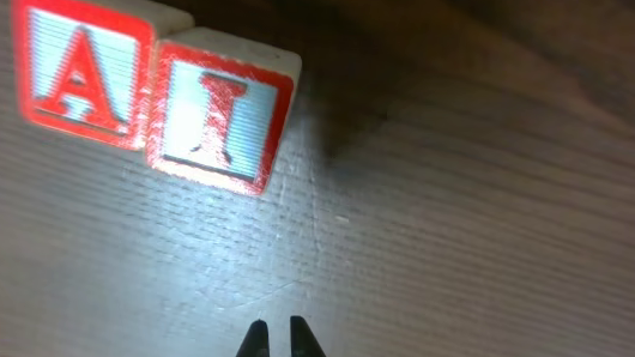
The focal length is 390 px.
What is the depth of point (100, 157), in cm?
12.5
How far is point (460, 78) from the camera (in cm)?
10.3
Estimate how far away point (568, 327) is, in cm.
13.8
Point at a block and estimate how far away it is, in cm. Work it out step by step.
Position in the image: (225, 77)
Opposite edges: (154, 91), (283, 127)
Span in pixels = √((283 − 154)² + (127 − 91)²) = 134 px
Real span ≈ 2.8 cm
Depth = focal length × real span ÷ span in pixels = 390 × 2.8 ÷ 134 = 8.1 cm
